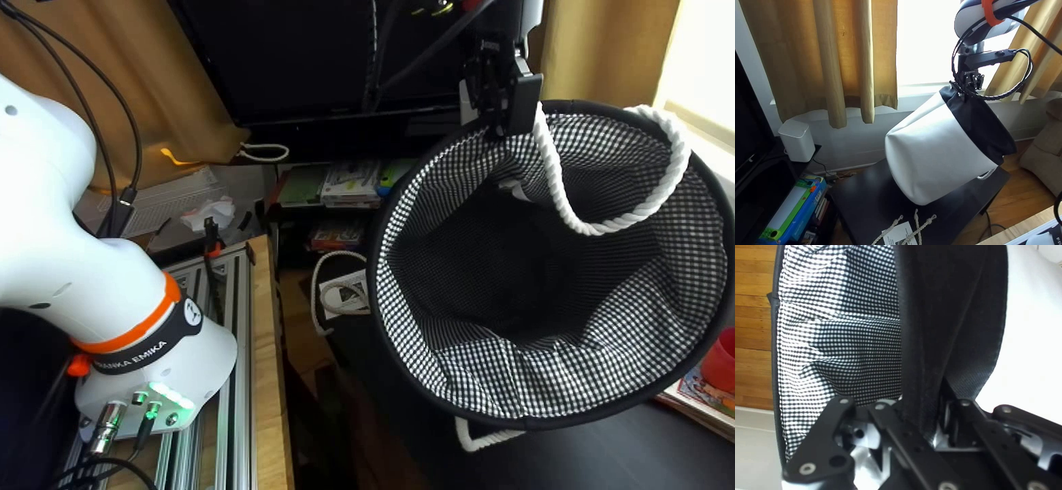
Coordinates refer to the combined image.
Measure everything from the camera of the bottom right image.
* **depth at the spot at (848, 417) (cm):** 11.7
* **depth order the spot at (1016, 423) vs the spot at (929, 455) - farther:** spot at (1016, 423)
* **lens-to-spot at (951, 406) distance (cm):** 13.2
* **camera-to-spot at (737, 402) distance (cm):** 129.4
